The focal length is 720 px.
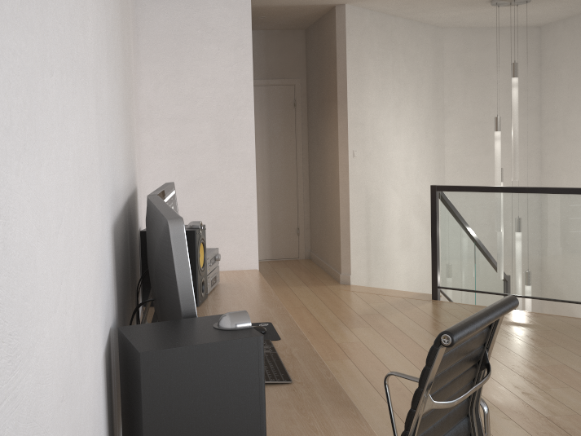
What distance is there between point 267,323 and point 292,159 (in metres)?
5.86

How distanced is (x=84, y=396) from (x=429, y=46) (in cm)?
792

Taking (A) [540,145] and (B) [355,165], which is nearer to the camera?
(B) [355,165]

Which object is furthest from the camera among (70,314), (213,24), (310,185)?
(310,185)

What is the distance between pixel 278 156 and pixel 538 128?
3.23 m

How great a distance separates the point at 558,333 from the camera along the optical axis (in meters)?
5.31

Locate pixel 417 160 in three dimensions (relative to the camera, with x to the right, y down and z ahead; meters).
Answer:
(1.43, -0.65, 8.22)

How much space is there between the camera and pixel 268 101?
8386 mm

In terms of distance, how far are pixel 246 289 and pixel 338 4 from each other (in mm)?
4240

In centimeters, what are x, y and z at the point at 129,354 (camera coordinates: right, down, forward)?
(-31, 26, 138)

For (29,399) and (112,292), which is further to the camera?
(112,292)

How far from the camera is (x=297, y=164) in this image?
336 inches

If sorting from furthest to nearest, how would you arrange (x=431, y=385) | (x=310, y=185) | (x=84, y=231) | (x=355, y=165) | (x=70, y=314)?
(x=310, y=185) > (x=355, y=165) > (x=431, y=385) > (x=84, y=231) > (x=70, y=314)

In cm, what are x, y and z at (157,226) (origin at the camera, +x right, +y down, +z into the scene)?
(-32, 2, 173)

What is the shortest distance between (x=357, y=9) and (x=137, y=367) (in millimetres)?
6205

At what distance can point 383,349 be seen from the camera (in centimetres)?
499

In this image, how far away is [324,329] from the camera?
550 cm

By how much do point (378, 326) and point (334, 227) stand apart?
76.6 inches

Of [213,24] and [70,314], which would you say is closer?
[70,314]

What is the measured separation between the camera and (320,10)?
280 inches

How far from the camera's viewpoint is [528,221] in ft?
19.4

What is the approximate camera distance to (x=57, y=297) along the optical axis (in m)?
0.80

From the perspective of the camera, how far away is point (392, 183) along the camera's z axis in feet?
25.4
